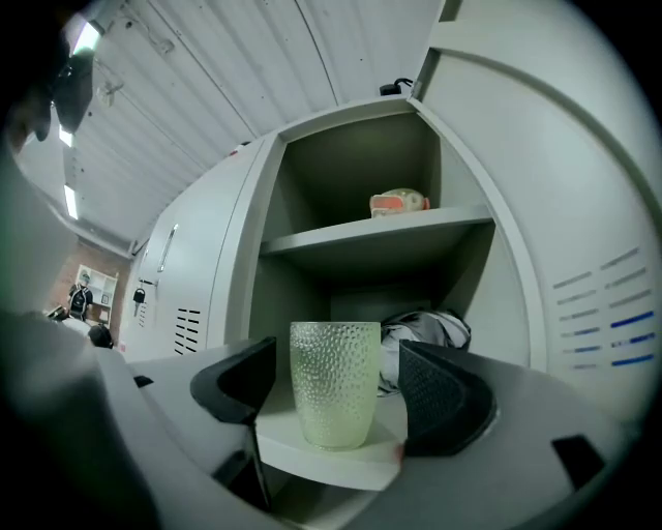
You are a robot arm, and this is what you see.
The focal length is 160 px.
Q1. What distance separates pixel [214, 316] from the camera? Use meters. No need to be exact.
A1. About 0.13 m

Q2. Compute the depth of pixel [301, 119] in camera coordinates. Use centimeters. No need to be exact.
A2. About 23 cm

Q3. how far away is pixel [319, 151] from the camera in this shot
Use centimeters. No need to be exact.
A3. About 27 cm

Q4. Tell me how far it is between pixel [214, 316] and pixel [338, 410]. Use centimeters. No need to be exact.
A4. About 15 cm

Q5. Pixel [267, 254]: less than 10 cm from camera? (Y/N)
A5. N

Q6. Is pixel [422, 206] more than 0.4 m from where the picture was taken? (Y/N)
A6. N

